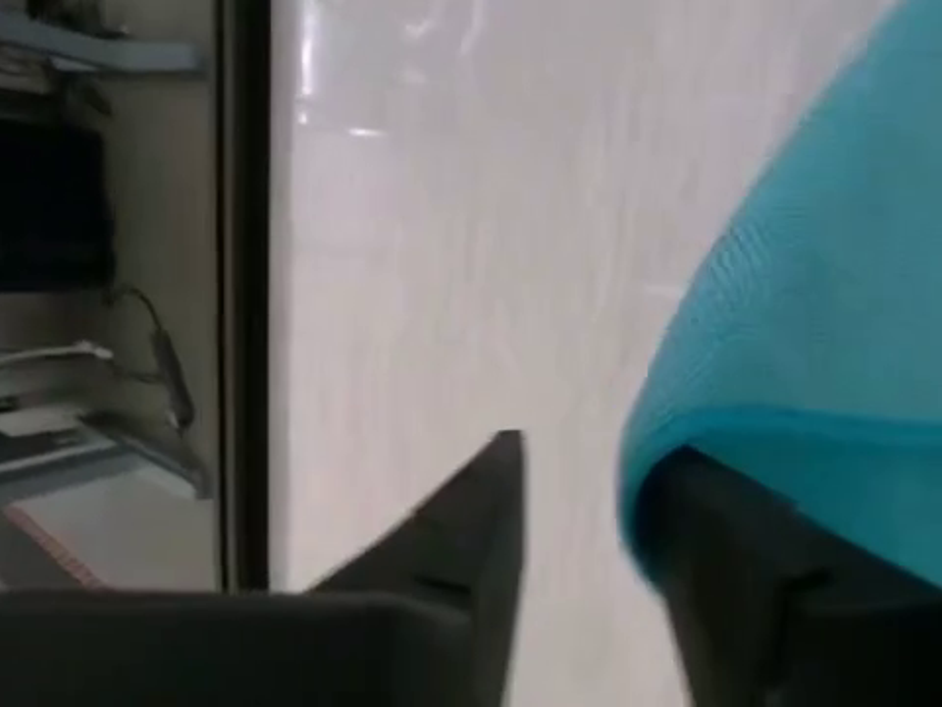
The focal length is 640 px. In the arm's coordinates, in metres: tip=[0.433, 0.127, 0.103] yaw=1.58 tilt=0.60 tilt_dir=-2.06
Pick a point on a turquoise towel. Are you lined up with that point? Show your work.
Turquoise towel: pixel (903, 360)
Where the gripper would land, going straight down: (734, 397)
Offset right in the picture ≈ 0.046 m
Offset up in the picture ≈ 0.018 m
Picture right, in the arm's axes = (cos(yaw), sin(yaw)) = (cos(1.58), sin(1.58)) = (-0.009, 1.000)
Picture up, in the arm's axes = (-sin(yaw), cos(yaw)) = (-1.000, -0.009)
Move = offset right · picture right + offset up · picture up = 0.046 · (-0.009, 1.000) + 0.018 · (-1.000, -0.009) = (-0.018, 0.046) m
New position = tip + move = (0.433, 0.127) + (-0.018, 0.046) = (0.415, 0.173) m
Length of the move = √((-0.018)² + 0.046²) = 0.049 m
Lined up (within 0.02 m)? 0.049 ≥ 0.02, so no
